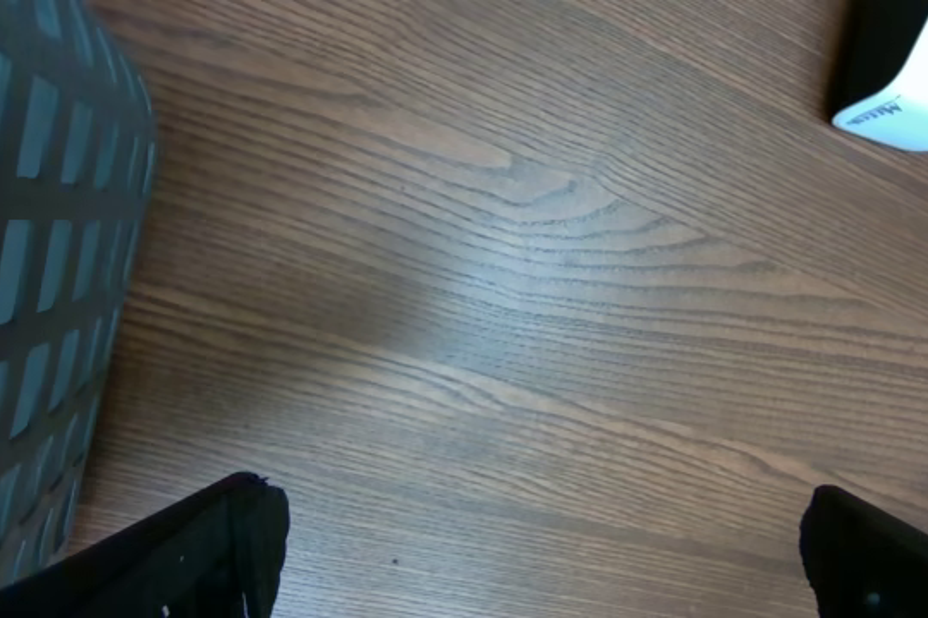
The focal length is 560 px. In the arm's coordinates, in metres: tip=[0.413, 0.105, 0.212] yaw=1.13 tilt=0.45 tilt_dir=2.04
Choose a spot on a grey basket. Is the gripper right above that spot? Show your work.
Grey basket: at (67, 100)
Spot straight below the gripper: (420, 330)
Error right in the picture ≈ -0.103 m
Error up in the picture ≈ 0.082 m
Picture right, in the arm's axes = (cos(yaw), sin(yaw)) = (cos(1.13), sin(1.13)) = (0.427, 0.904)
Picture up, in the arm's axes = (-sin(yaw), cos(yaw)) = (-0.904, 0.427)
Move = error right × picture right + error up × picture up = -0.103 × (0.427, 0.904) + 0.082 × (-0.904, 0.427) = (-0.118, -0.058) m
Goal = tip + move = (0.413, 0.105) + (-0.118, -0.058) = (0.295, 0.047) m
Length of the move = √((-0.118)² + (-0.058)²) = 0.131 m
Lined up (within 0.02 m)? 0.131 ≥ 0.02, so no
